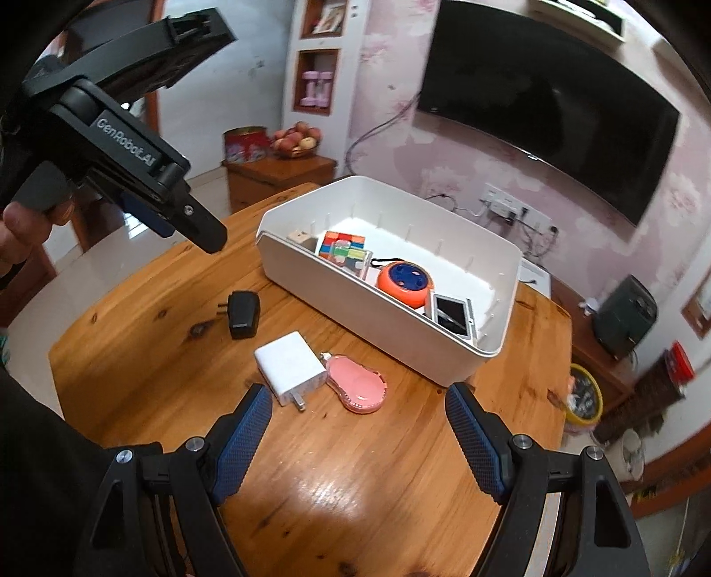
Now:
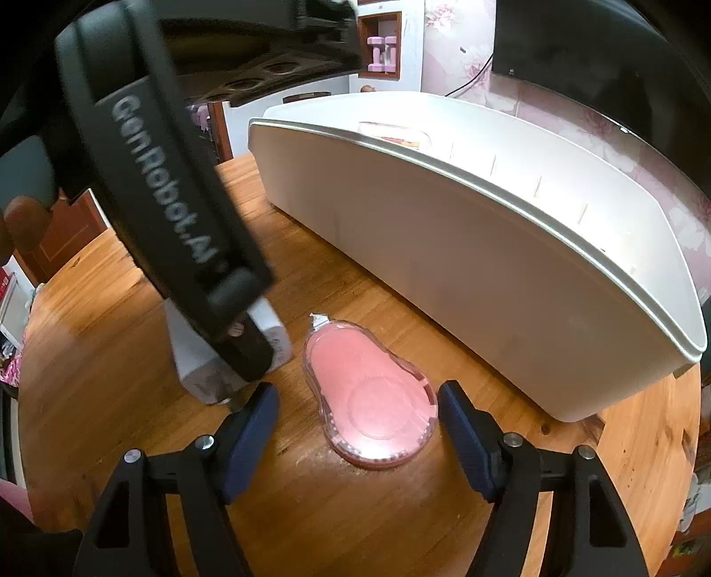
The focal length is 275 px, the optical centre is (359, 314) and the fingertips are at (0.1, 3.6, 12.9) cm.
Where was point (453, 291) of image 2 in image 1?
[387, 337]
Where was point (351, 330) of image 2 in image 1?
[343, 358]
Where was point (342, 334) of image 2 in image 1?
[340, 361]
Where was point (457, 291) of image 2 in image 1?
[389, 337]
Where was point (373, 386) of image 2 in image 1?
[359, 380]
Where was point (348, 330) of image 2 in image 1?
[341, 358]
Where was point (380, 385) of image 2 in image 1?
[361, 379]
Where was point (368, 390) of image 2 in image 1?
[358, 382]
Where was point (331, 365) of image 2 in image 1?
[340, 374]
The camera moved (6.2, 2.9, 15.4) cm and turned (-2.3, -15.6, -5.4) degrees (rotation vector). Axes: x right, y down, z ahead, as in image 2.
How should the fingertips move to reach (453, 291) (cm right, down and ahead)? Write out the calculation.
In image 1: (387, 337)
Lens distortion: small
Corrected for the turn = (387, 337) rotated by (2.3, 15.6, 5.4) degrees = (465, 333)
Disparity in y = 333 - 291 = 42 px
Pixels from centre = 333 - 314 = 19 px
Depth = (focal length * move down - pixels from centre * move ahead) / disparity = (275 * 2.9 - 19 * 15.4) / 42 = (797.5 - 292.6) / 42 = 504.9 / 42 = 12.0 cm
Right of the camera ~ 4.3 cm
Down from the camera ~ -1.0 cm
From the fingertips = (right, down, depth) - fingertips = (4.3, -1.0, 12.0) - (0.1, 3.6, 12.9) = (4.2, -4.6, -0.9) cm
Would closing now pinch that exact spot? no
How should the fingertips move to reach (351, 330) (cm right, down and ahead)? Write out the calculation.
In image 1: (343, 358)
Lens distortion: small
Corrected for the turn = (343, 358) rotated by (2.3, 15.6, 5.4) degrees = (415, 349)
Disparity in x = 415 - 351 = 64 px
Pixels from centre = 415 - 359 = 56 px
Depth = (focal length * move right - pixels from centre * move ahead) / disparity = (275 * 6.2 - 56 * 15.4) / 64 = (1705 - 862.4) / 64 = 842.6 / 64 = 13.2 cm
Right of the camera = (x - centre x) * depth / focal length = (351 - 359) * 13.2 / 275 = -0.4 cm
Down from the camera = (y - centre y) * depth / focal length = (330 - 314) * 13.2 / 275 = 0.8 cm
From the fingertips = (right, down, depth) - fingertips = (-0.4, 0.8, 13.2) - (0.1, 3.6, 12.9) = (-0.5, -2.8, 0.3) cm
Would closing now pinch that exact spot? no
